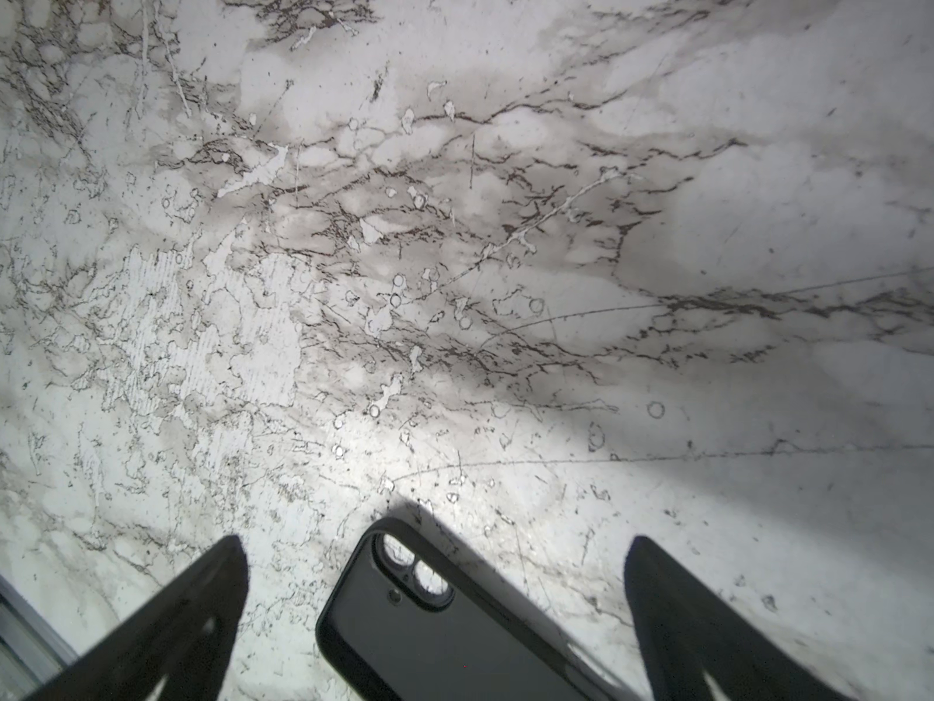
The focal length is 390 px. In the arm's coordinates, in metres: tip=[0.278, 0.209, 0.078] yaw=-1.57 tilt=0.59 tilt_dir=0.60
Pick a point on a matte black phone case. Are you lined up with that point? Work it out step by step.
Matte black phone case: pixel (408, 644)
Going straight down, the gripper lands at: (491, 473)
Offset right in the picture: about -0.037 m
Offset up in the picture: about -0.073 m
Picture right, in the arm's axes = (cos(yaw), sin(yaw)) = (cos(-1.57), sin(-1.57)) = (0.001, -1.000)
Picture up, in the arm's axes = (-sin(yaw), cos(yaw)) = (1.000, 0.001)
Move = offset right * picture right + offset up * picture up = -0.037 * (0.001, -1.000) + (-0.073) * (1.000, 0.001) = (-0.073, 0.037) m
New position = tip + move = (0.278, 0.209) + (-0.073, 0.037) = (0.205, 0.246) m
Length of the move = sqrt((-0.073)^2 + 0.037^2) = 0.082 m
Lined up (within 0.02 m)? 0.082 >= 0.02, so no
